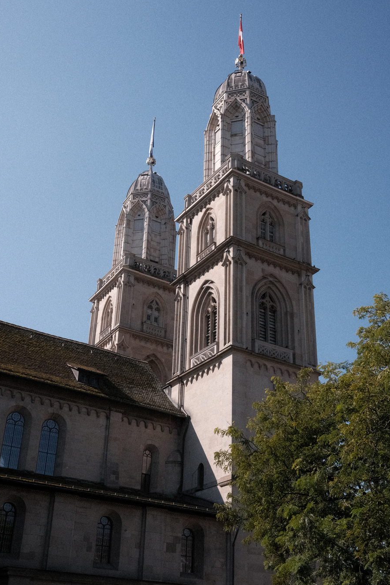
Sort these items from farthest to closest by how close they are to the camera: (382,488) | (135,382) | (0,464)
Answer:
(135,382) > (0,464) > (382,488)

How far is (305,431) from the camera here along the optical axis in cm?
2313

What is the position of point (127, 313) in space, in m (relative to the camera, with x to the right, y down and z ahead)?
(-5.28, 1.64, 51.17)

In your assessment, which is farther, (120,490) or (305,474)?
(120,490)

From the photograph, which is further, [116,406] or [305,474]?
[116,406]

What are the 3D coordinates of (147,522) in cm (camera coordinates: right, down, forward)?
(-199, 959, 2728)

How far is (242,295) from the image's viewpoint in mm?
36142

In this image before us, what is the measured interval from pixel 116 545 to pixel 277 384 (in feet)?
30.3

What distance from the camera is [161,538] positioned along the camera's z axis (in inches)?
1077

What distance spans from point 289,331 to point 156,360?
15.7 m

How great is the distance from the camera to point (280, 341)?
1474 inches

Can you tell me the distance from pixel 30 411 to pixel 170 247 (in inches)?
1146

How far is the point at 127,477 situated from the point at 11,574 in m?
10.4

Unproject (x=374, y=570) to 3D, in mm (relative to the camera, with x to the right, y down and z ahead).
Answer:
(4729, 7318, 17221)

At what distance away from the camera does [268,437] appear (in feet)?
93.2

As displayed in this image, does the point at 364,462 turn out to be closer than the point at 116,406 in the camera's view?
Yes

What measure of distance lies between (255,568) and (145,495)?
6.02 m

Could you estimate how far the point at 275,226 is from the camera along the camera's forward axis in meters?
41.5

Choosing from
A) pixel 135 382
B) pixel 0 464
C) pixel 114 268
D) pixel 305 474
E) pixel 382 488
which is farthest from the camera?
pixel 114 268

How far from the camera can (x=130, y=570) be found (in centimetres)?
2630

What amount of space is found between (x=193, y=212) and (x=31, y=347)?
14953 millimetres

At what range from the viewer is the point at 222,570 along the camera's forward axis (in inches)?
1132

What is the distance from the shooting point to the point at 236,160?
135ft
